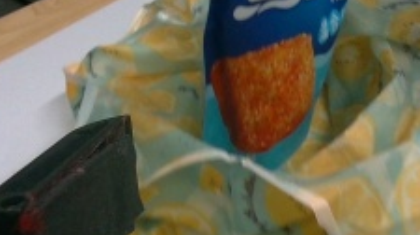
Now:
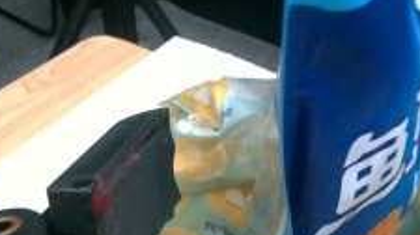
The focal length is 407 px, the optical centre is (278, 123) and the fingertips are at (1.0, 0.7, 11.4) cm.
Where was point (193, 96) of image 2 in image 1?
[172, 2]
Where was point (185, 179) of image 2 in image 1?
[165, 58]
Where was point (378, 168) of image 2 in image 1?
out of view
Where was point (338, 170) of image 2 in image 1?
out of view
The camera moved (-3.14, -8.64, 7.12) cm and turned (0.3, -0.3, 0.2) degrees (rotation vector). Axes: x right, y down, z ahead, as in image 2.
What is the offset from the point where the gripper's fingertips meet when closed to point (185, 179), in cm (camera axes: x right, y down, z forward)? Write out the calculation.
Same point in image 1: (165, 58)
Lens distortion: small
Corrected for the turn = (165, 58) rotated by (-0.3, 0.3, -0.2) degrees = (167, 61)
Parallax in y = 61 − 179 = -118 px
Pixels from centre = 61 − 123 = -62 px
Depth = (focal length × move down − pixels from centre × move ahead) ÷ parallax = (407 × (-8.64) − (-62) × 7.12) ÷ (-118) = (-3516.48 − (-441.44)) ÷ (-118) = -3075.04 ÷ (-118) = 26.1 cm
Right of the camera = (x − centre x) × depth ÷ focal length = (185 − 278) × 26.1 ÷ 407 = -6.0 cm
Down from the camera = (y − centre y) × depth ÷ focal length = (179 − 123) × 26.1 ÷ 407 = 3.6 cm
Offset = (right, down, depth) − fingertips = (-6.0, 3.6, 26.1) − (1.0, 0.7, 11.4) = (-7.0, 2.9, 14.7) cm
Would closing now pinch that exact spot? no
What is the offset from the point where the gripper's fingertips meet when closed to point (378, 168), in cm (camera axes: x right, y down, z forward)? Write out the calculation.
Same point in image 1: out of view, so can't triangulate
Depth by eye ≈ 12.3 cm
Right of the camera = (x − centre x) × depth ÷ focal length = (378 − 278) × 12.3 ÷ 407 = 3.0 cm
Down from the camera = (y − centre y) × depth ÷ focal length = (168 − 123) × 12.3 ÷ 407 = 1.4 cm
Offset = (right, down, depth) − fingertips = (3.0, 1.4, 12.3) − (1.0, 0.7, 11.4) = (2.0, 0.7, 0.9) cm
Would closing now pinch that exact spot? maybe
